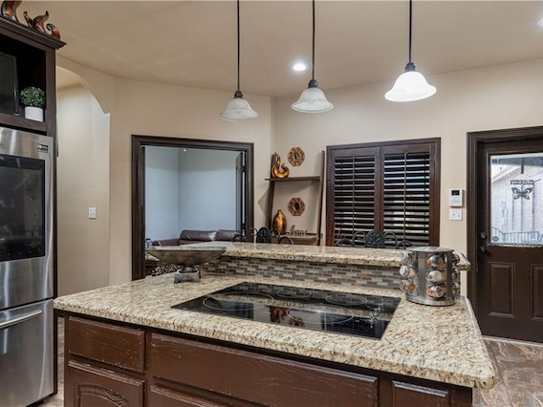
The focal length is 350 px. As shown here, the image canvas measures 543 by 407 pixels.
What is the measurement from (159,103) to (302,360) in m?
3.69

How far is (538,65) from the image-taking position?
3238 mm

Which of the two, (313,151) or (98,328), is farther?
(313,151)

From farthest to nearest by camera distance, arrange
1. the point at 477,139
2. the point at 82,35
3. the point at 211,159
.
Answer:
the point at 211,159 → the point at 477,139 → the point at 82,35

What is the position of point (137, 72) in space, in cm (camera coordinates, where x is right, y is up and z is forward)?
(-139, 136, 370)

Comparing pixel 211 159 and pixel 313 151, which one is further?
pixel 211 159

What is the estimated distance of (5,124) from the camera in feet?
7.26

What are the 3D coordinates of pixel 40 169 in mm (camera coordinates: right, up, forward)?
(-1512, 222, 2362)

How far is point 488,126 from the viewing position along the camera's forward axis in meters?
3.43

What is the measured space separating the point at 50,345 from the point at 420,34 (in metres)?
3.56

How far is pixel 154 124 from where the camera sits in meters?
4.04

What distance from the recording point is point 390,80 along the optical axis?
3.86 metres

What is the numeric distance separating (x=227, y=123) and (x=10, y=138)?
2.44m

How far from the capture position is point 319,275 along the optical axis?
5.91ft

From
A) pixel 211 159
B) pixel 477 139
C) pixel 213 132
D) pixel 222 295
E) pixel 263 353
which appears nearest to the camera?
pixel 263 353

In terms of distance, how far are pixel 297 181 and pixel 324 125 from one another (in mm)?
743

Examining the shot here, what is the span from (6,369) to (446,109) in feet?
13.8

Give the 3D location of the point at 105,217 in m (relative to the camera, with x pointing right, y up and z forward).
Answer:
(-1.80, -0.15, 3.89)

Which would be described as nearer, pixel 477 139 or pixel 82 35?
pixel 82 35

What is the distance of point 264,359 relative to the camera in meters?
1.07

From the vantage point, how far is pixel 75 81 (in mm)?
4189

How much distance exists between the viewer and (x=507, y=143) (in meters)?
3.44

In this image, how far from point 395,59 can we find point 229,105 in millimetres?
1800
